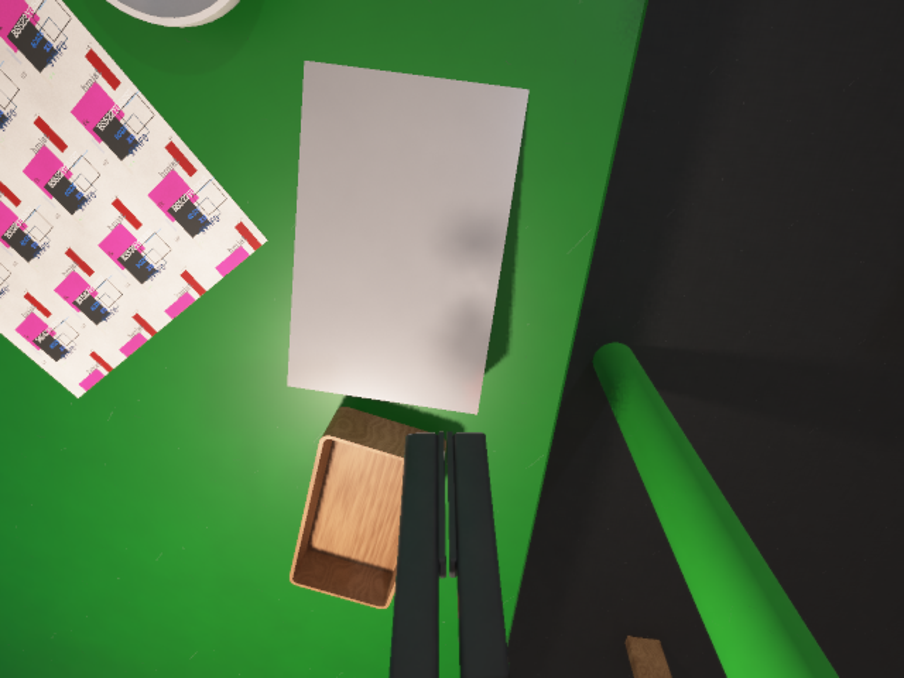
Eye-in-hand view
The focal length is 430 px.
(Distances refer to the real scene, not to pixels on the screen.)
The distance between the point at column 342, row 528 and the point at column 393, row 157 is 11.5 inches.
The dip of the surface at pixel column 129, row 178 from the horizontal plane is 0 deg.
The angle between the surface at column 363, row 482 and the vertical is 90 deg.
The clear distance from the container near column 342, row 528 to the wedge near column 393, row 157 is 1.5 inches.
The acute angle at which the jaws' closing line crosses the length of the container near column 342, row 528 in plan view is 72 deg.
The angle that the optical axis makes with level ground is 64 deg.
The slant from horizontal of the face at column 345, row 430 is 90 deg.
